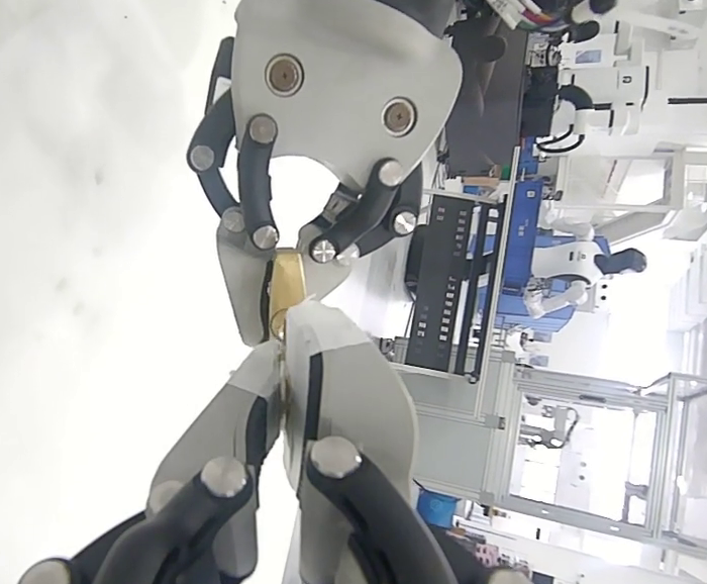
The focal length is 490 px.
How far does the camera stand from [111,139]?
0.265 meters

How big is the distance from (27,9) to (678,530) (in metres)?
3.820

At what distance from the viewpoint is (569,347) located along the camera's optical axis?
647.9cm

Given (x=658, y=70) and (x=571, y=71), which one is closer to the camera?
(x=571, y=71)

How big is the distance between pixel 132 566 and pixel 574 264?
3814 millimetres

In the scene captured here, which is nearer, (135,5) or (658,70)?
(135,5)

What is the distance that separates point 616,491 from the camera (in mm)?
3192

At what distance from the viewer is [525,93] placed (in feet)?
14.586

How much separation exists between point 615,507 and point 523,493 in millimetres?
535

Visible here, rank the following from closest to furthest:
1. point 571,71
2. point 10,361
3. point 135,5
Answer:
point 10,361, point 135,5, point 571,71

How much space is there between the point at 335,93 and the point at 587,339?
6.951 metres

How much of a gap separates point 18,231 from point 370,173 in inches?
6.68

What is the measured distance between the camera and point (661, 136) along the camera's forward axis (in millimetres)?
6647

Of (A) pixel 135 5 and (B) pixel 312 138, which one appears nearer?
(B) pixel 312 138

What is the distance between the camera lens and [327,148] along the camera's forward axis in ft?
0.638

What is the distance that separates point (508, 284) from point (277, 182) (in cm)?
263.1

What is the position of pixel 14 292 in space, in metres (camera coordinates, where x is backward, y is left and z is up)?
(-0.212, 0.165, 0.002)

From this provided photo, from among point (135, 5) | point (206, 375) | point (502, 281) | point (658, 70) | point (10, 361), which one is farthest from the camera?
point (658, 70)

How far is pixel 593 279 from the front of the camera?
3.559 m

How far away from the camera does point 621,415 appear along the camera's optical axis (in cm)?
326.1

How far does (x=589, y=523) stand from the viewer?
3.005 metres

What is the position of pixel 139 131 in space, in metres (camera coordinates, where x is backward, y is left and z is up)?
(-0.286, 0.128, 0.099)

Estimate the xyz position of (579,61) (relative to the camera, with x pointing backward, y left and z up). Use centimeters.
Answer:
(-429.5, -176.2, 180.3)
